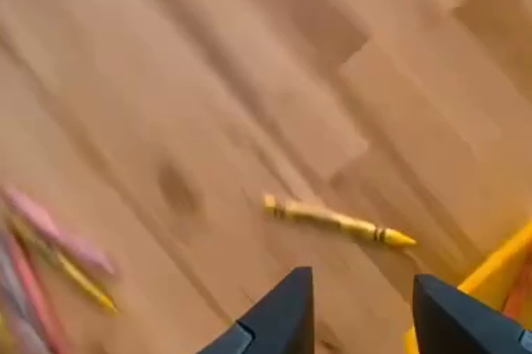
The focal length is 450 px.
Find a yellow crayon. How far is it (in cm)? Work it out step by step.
Pixel: (288, 210)
Opposite edges: (264, 203), (416, 242)
Size in the image = √((416 − 264)² + (242 − 203)²) = 157 px
Physical size ≈ 9.5 cm
Distance from the camera = focal length × physical size / size in the image = 450 × 9.5 / 157 = 27.2 cm
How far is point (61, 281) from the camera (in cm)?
28.5
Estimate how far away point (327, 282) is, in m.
0.271
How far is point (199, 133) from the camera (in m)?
0.281
